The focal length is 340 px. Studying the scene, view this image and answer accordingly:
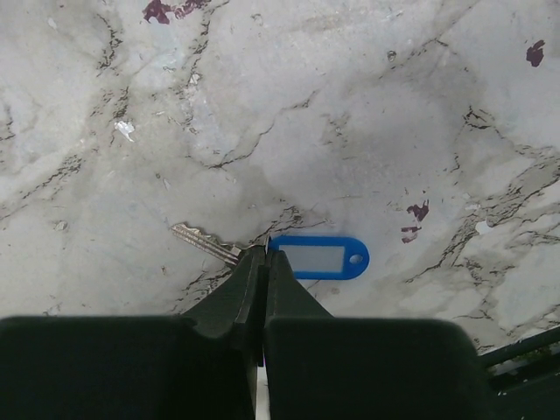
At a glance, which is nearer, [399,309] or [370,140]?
[370,140]

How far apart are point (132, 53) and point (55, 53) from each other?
0.029 metres

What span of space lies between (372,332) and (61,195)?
6.04 inches

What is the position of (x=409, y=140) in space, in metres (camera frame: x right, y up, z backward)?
(0.055, 0.032, -0.147)

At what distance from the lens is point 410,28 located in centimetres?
13.4

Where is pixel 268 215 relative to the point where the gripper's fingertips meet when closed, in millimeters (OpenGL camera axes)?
(0, 18, -4)

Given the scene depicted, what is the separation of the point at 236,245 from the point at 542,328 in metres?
0.169

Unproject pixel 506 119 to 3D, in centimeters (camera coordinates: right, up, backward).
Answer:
(9.7, 4.1, -14.7)

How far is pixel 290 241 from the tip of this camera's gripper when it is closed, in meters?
0.014

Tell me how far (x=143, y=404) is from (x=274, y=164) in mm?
124

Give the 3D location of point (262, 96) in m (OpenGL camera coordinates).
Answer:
(-0.008, 0.048, -0.138)

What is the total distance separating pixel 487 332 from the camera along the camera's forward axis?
0.180 meters

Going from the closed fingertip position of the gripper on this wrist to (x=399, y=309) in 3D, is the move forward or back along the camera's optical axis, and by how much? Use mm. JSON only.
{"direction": "forward", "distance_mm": 23}

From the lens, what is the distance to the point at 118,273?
0.515 ft

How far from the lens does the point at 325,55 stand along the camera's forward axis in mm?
135

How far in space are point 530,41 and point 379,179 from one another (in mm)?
82

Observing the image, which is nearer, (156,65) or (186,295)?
(156,65)

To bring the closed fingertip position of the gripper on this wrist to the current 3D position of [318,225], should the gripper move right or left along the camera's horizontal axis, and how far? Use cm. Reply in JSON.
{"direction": "right", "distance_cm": 2.3}

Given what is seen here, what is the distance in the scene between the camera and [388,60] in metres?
0.137

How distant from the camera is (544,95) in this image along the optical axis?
0.145 m

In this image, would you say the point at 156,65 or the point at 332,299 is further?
the point at 332,299

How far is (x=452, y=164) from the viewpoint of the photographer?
152 millimetres

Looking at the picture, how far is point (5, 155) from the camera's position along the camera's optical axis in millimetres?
139

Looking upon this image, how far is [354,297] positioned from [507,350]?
0.312 ft

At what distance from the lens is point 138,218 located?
0.492ft
